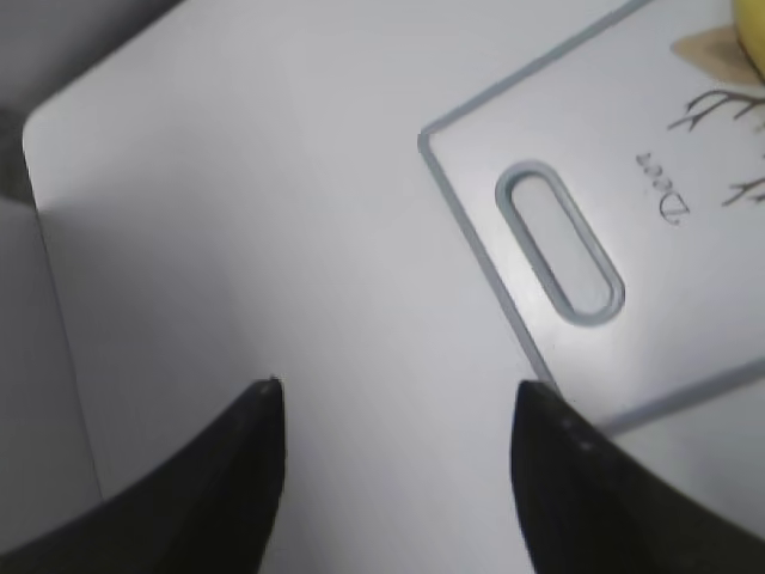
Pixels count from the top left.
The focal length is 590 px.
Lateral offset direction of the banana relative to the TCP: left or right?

right

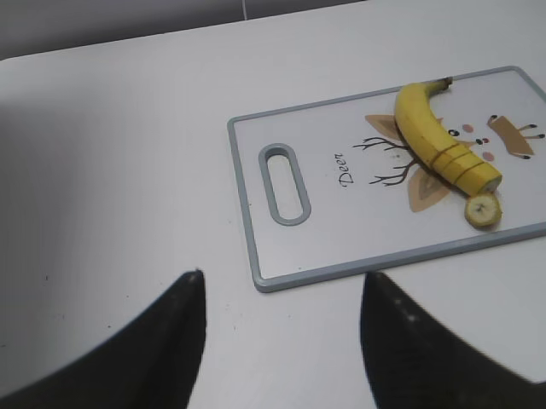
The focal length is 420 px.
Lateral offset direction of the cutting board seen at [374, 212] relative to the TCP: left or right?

right

